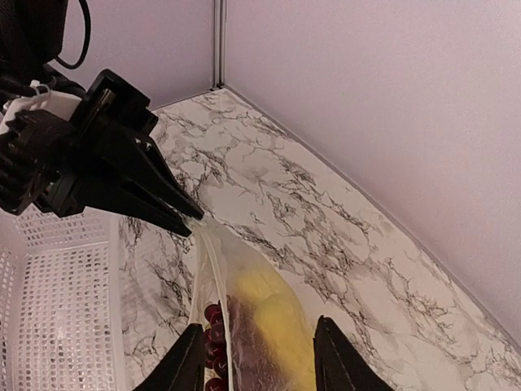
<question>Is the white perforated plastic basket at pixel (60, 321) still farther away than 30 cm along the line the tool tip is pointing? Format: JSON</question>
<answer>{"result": false}</answer>
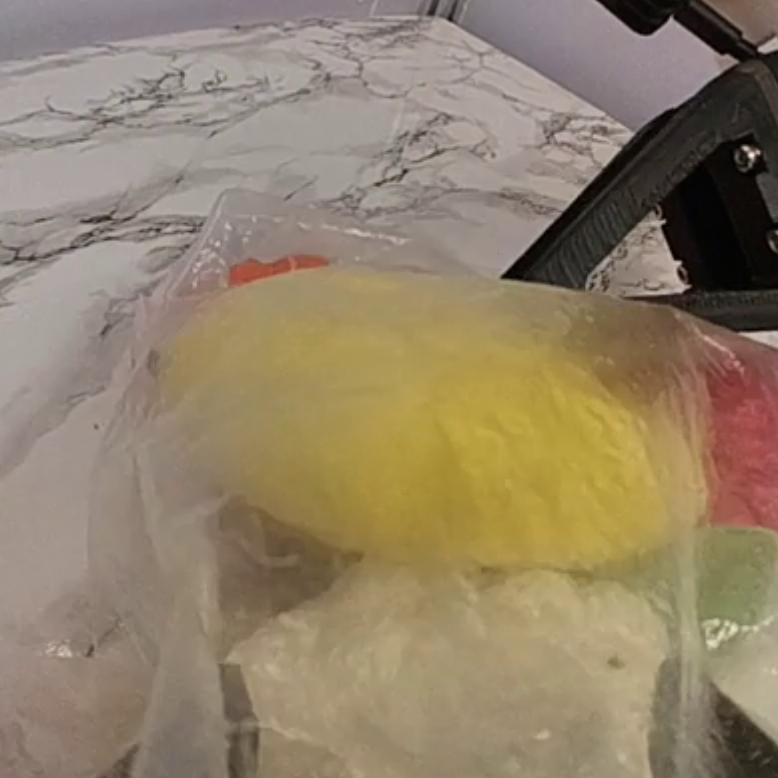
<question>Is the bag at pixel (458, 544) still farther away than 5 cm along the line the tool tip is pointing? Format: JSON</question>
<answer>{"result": false}</answer>
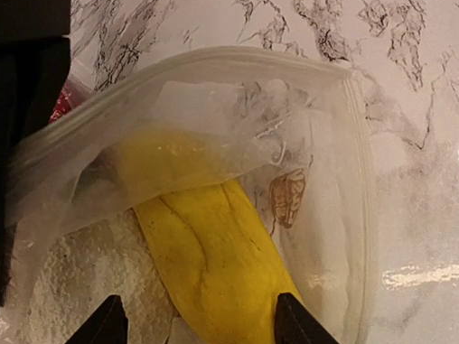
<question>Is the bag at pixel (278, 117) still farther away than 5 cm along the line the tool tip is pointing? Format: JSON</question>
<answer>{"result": true}</answer>
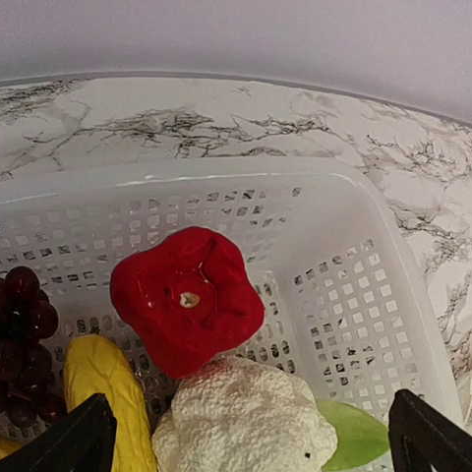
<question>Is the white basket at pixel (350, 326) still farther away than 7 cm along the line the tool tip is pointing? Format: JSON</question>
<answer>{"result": true}</answer>
